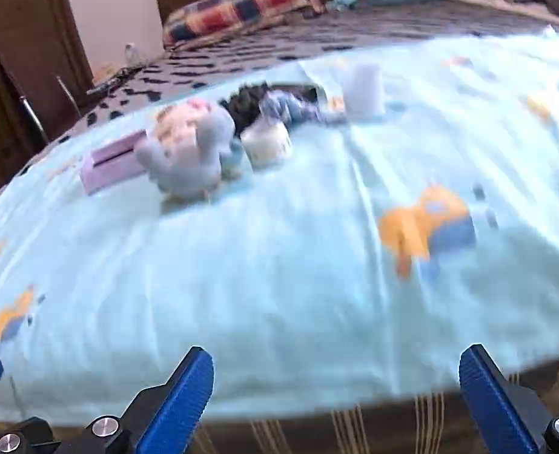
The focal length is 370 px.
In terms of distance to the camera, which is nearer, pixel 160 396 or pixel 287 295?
pixel 160 396

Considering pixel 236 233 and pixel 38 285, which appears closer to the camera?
pixel 236 233

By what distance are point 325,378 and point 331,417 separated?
2.1cm

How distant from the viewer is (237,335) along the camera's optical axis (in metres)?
0.165

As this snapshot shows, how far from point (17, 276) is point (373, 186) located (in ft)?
0.965

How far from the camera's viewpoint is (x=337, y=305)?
0.160 m

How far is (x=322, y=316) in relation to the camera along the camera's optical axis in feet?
0.524

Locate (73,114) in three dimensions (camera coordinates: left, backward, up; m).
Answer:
(1.060, -1.633, 0.582)

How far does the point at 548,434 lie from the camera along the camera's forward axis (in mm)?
54

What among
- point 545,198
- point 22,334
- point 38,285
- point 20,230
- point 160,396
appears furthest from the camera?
point 20,230

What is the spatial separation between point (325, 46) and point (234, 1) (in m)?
0.967

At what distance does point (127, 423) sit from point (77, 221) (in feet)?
0.923

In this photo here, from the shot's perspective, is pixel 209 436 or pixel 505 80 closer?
pixel 209 436

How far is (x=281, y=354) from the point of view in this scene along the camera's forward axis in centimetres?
15.9

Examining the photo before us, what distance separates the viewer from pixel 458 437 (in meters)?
0.164

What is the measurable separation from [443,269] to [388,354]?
4.5cm

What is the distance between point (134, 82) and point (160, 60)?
383 mm

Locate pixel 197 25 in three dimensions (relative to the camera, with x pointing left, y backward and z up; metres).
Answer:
(0.372, -1.396, 0.852)

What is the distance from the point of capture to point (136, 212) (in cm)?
28.0

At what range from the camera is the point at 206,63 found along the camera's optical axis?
1.039 m

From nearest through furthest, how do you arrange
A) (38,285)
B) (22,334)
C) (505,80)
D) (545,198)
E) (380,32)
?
(545,198) → (22,334) → (38,285) → (505,80) → (380,32)

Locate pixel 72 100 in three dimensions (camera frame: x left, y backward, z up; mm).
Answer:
(1088, -1643, 661)

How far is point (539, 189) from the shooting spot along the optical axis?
165 mm
